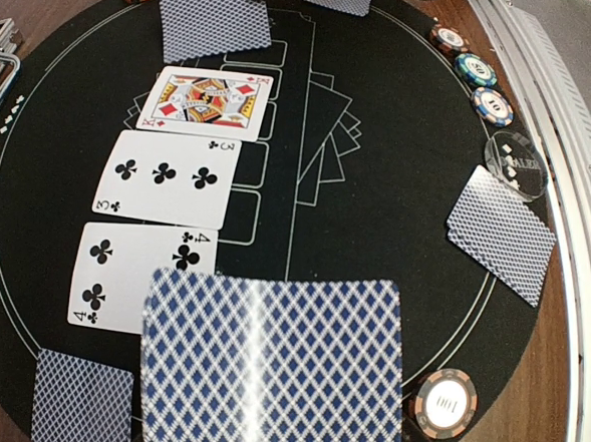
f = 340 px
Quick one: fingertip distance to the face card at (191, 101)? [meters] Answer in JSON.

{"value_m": 0.205}

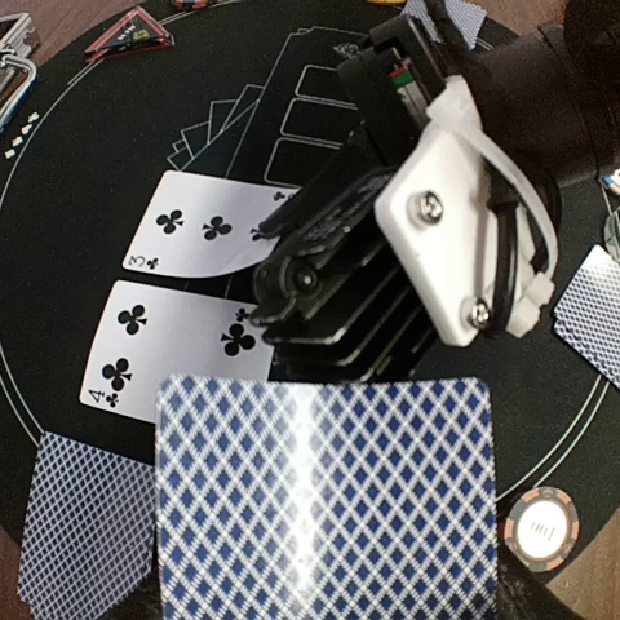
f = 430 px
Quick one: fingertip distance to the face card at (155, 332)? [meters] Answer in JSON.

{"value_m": 0.135}

